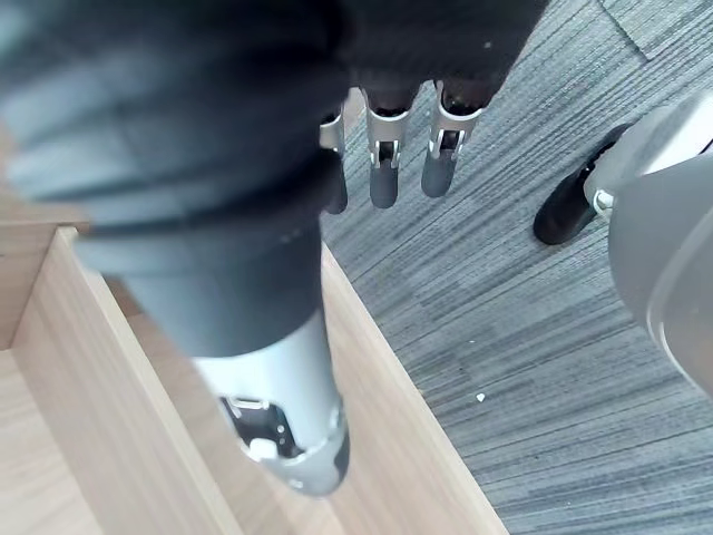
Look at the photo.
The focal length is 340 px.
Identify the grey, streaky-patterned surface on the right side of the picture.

It is a carpeted floor.

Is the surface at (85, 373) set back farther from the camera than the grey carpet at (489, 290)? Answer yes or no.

No

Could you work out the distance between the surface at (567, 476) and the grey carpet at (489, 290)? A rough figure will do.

36 centimetres

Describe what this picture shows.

A robot hand with dark grey and silver fingers is seen up close over light wooden furniture, with a streaky grey carpet below and a grey and white object with a black base at the right.

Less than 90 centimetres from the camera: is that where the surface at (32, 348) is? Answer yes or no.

Yes

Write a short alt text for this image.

Close-up of a robotic hand above pale wooden furniture and a grey carpet.

